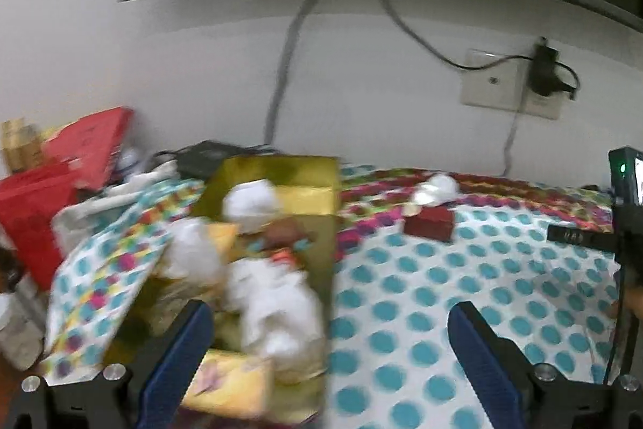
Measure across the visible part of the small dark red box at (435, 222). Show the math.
Actual size ≈ 5.5 cm
Edge pixels: (405, 216), (453, 226)
Size in the image = √((453 − 405)² + (226 − 216)²) = 49 px
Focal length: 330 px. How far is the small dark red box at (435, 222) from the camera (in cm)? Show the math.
Depth = focal length × actual size ÷ size in the image = 330 × 5.5 ÷ 49 = 37.0 cm
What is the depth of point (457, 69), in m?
0.430
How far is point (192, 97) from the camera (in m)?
0.518
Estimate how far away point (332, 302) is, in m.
0.291
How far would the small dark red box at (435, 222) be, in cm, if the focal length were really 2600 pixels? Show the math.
Depth = focal length × actual size ÷ size in the image = 2600 × 5.5 ÷ 49 = 291.8 cm
